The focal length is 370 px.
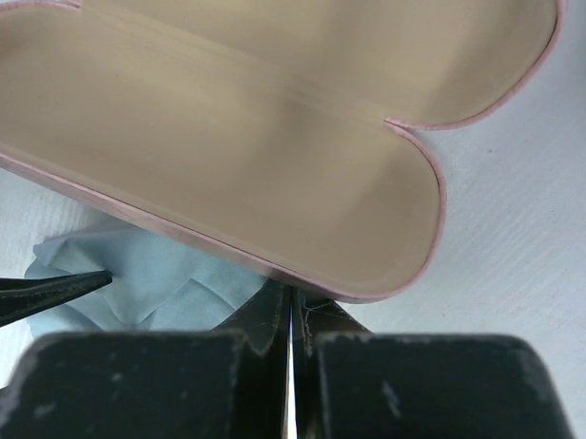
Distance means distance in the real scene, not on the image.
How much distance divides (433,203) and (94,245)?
0.141 metres

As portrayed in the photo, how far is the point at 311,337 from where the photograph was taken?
0.071 m

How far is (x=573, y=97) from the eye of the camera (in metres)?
0.111

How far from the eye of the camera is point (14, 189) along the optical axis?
168 millimetres

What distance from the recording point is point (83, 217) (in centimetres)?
16.5

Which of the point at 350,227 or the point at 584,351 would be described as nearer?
the point at 350,227

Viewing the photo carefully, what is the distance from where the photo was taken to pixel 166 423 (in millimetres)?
30

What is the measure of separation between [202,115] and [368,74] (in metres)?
0.054

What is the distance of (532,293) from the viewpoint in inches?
5.30

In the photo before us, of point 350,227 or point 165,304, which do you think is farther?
point 165,304

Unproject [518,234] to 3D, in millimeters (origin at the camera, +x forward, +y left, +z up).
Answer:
(128, -79, -5)

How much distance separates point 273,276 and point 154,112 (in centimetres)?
6.5

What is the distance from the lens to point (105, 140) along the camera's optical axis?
10.8 centimetres

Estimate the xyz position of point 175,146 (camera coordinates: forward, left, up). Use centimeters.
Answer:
(11.1, 3.5, 2.2)

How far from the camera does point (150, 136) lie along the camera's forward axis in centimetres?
11.2

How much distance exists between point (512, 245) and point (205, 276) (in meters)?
0.119

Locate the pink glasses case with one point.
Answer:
[230,107]
